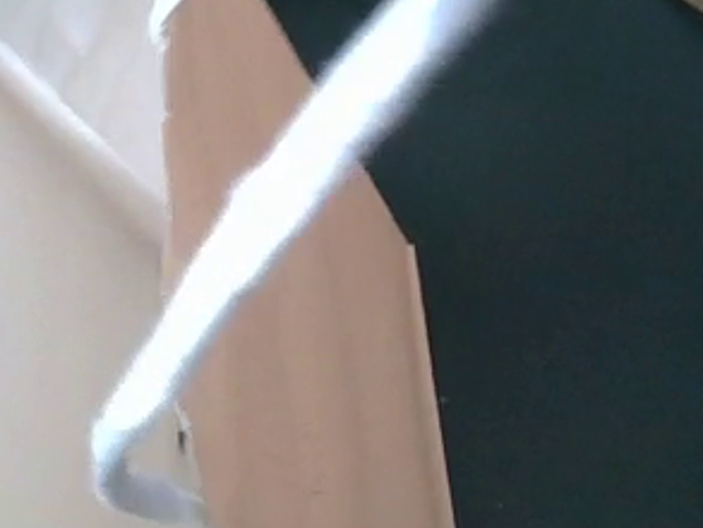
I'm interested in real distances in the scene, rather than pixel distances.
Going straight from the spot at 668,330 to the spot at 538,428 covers 67 millimetres.
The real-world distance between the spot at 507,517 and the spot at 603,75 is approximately 205 millimetres.
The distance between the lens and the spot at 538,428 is 391 millimetres.
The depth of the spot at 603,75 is 449 millimetres.
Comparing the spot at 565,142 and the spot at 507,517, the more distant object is the spot at 565,142.
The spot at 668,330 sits 402 millimetres from the camera.
